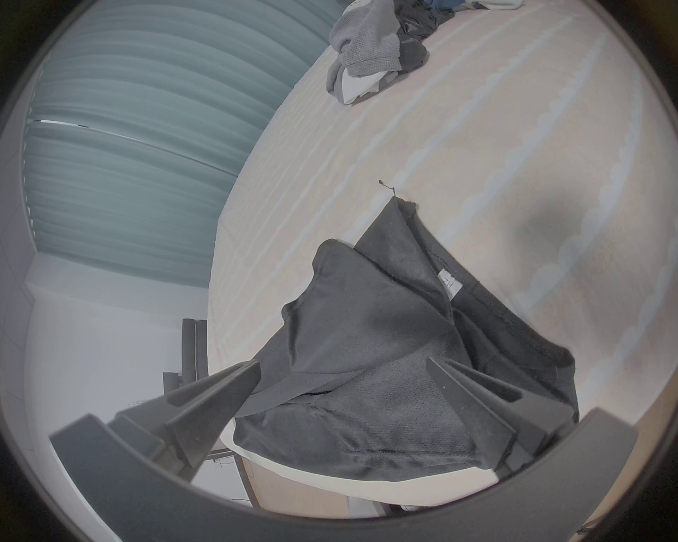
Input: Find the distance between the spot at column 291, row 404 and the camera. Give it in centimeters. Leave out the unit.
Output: 21.5
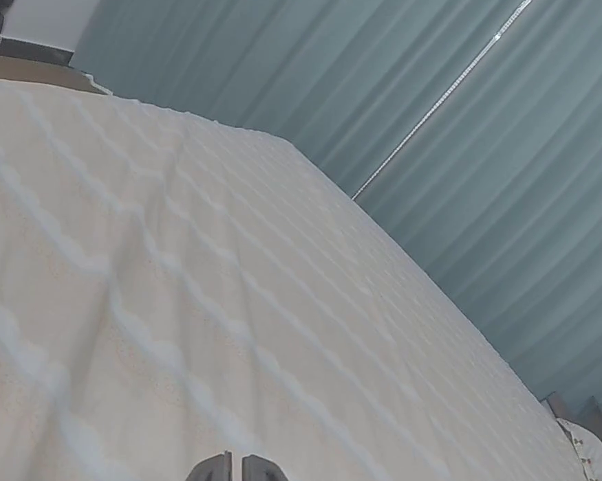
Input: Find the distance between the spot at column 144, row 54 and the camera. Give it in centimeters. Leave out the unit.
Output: 161.0
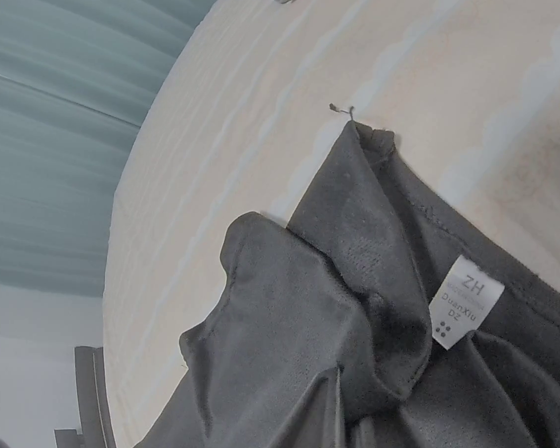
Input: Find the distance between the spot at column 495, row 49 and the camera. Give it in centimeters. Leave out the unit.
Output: 7.9
